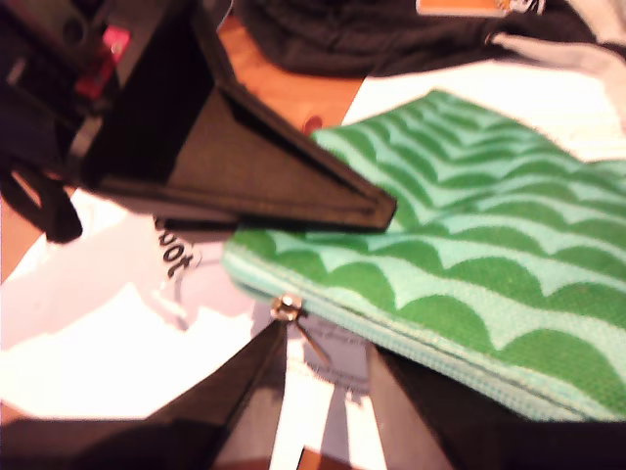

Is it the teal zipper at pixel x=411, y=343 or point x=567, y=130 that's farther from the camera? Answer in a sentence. Measured from the camera, the farther of the teal zipper at pixel x=411, y=343 and point x=567, y=130 is point x=567, y=130.
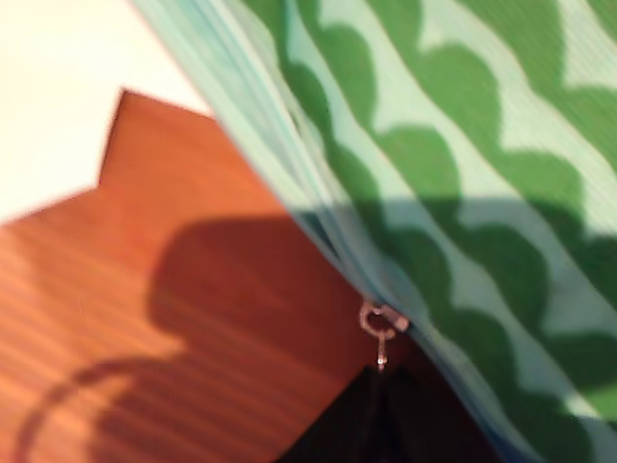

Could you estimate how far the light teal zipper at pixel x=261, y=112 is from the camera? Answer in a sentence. From the lens, the light teal zipper at pixel x=261, y=112 is about 5.1 in away.
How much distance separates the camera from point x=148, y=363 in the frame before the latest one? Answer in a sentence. Along the camera's viewing axis, point x=148, y=363 in the frame before the latest one is 9.9 in out.
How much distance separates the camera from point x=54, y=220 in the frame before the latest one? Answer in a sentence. The depth of point x=54, y=220 in the frame before the latest one is 6.5 in.
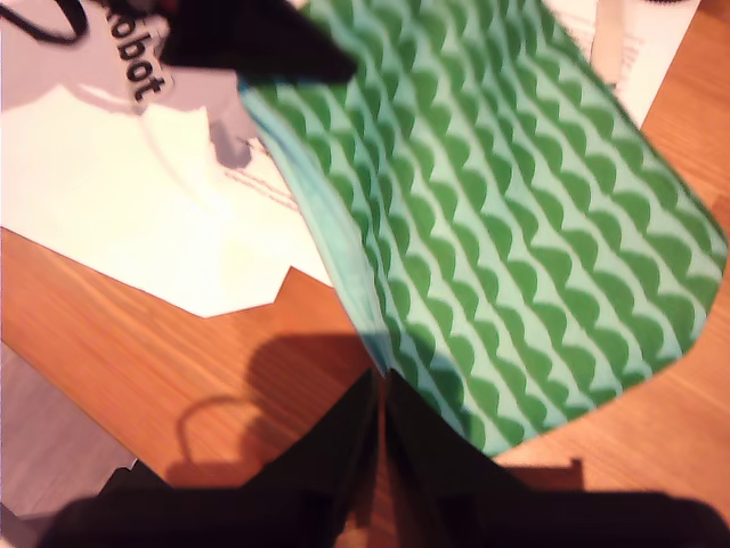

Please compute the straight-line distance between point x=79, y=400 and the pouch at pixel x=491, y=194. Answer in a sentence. distance from point x=79, y=400 to the pouch at pixel x=491, y=194 is roughly 9.2 in
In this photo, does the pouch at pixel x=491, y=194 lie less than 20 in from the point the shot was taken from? Yes.
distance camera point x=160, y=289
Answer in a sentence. Relative to the camera, point x=160, y=289 sits at a depth of 11.0 in.
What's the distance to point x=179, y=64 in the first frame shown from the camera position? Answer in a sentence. Point x=179, y=64 in the first frame shown is at a depth of 5.2 in.
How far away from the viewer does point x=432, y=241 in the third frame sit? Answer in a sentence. The camera sees point x=432, y=241 in the third frame at a depth of 9.7 in.
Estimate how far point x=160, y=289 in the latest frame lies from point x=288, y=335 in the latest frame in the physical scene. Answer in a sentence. A straight line from point x=288, y=335 in the latest frame to point x=160, y=289 in the latest frame would be 3.0 in long.
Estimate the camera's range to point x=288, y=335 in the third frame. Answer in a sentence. The z-distance from the camera to point x=288, y=335 in the third frame is 10.5 in.
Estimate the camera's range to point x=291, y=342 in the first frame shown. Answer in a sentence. Point x=291, y=342 in the first frame shown appears at a camera distance of 8.9 in.
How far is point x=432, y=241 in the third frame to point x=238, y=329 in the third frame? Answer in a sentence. A straight line from point x=432, y=241 in the third frame to point x=238, y=329 in the third frame would be 4.3 in long.
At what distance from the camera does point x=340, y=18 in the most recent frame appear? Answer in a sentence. Looking through the camera, point x=340, y=18 in the most recent frame is about 9.5 in away.
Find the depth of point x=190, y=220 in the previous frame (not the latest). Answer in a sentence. Point x=190, y=220 in the previous frame (not the latest) is at a depth of 5.9 in.
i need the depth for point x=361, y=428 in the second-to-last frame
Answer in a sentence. Seen from the camera, point x=361, y=428 in the second-to-last frame lies at a depth of 4.0 in.
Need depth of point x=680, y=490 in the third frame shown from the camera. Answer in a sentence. Relative to the camera, point x=680, y=490 in the third frame shown sits at a depth of 9.2 in.
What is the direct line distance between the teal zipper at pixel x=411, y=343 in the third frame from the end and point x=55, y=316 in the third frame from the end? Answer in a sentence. The vector from the teal zipper at pixel x=411, y=343 in the third frame from the end to point x=55, y=316 in the third frame from the end has a length of 11.5 in.
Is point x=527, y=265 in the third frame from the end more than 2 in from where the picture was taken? Yes.
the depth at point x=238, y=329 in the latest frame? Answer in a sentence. The range from the camera to point x=238, y=329 in the latest frame is 10.6 in.
